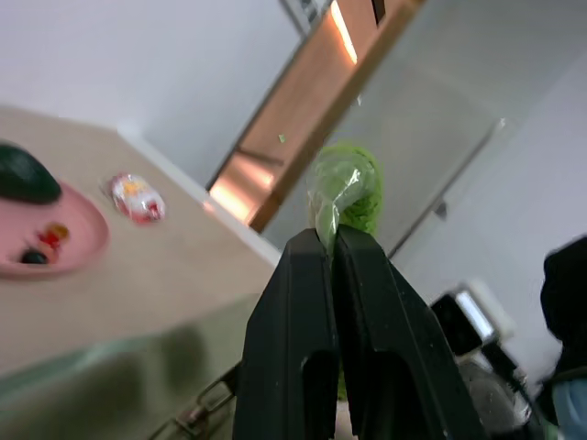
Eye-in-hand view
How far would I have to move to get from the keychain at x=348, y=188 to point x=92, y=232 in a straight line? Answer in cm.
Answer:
40.8 cm.
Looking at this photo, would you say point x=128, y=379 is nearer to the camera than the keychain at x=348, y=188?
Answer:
No.
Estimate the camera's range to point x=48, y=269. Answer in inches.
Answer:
12.7 in.
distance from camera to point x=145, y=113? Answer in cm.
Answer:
84.9 cm.
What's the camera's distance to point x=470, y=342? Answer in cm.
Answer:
24.1 cm.
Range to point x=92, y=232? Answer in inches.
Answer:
16.3 in.
